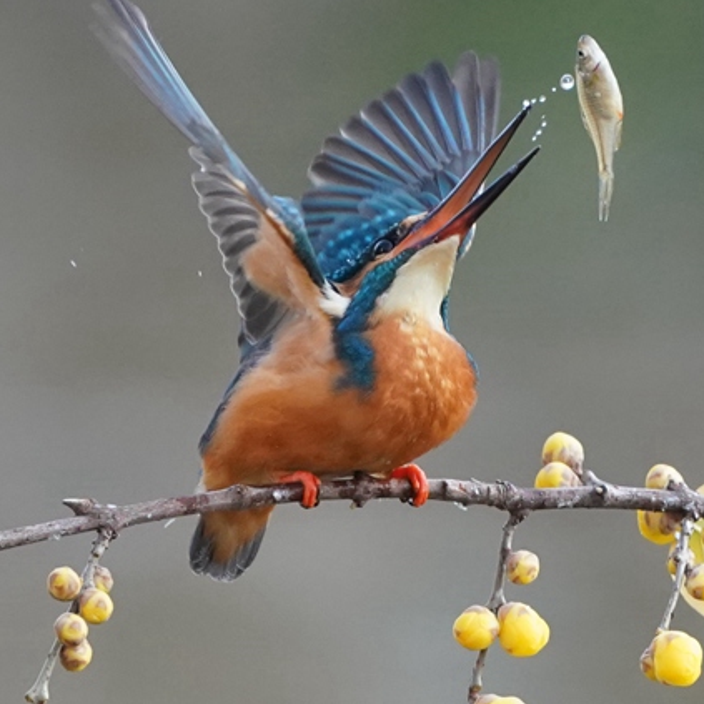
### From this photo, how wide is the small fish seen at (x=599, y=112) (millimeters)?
9 mm

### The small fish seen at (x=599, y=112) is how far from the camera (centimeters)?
66.5 cm

